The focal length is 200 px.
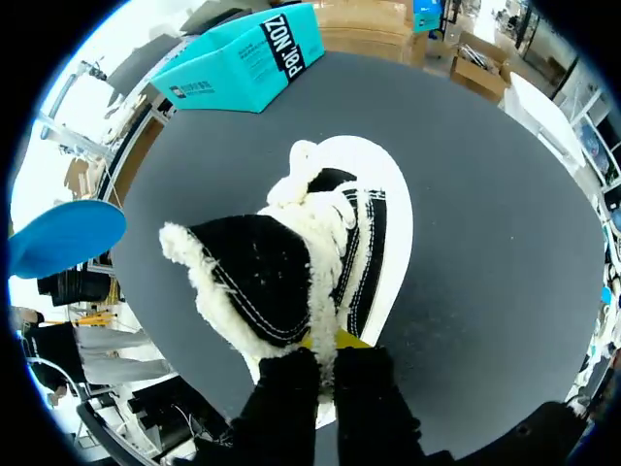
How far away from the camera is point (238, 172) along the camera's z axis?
0.263 m

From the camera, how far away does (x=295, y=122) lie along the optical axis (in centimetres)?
26.1

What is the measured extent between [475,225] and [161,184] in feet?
1.753

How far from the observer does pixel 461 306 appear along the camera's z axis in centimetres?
18.1

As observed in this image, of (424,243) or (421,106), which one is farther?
(421,106)

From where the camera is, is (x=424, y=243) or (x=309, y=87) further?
(x=309, y=87)

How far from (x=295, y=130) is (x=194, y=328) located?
323 mm

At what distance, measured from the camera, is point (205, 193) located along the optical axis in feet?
0.884

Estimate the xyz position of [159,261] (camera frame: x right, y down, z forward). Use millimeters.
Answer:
(-286, 24, 271)

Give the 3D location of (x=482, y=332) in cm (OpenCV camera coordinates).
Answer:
(18.6, 9.9, 16.8)

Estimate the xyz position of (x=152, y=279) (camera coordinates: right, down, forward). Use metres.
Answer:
(-0.309, 0.057, 0.271)

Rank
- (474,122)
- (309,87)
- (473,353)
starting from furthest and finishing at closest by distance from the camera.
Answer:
(309,87) > (474,122) > (473,353)

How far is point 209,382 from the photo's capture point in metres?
0.220

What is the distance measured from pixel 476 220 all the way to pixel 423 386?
0.204 m

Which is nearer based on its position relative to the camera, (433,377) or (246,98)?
(433,377)

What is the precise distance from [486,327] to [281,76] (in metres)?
0.477

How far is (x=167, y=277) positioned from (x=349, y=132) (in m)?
0.357

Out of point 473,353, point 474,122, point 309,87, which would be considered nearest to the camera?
point 473,353

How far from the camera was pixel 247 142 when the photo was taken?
0.888ft

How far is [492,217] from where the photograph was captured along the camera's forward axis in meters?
0.188

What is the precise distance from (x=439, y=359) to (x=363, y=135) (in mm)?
289

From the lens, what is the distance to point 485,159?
7.86 inches

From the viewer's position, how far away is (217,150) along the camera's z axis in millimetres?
282
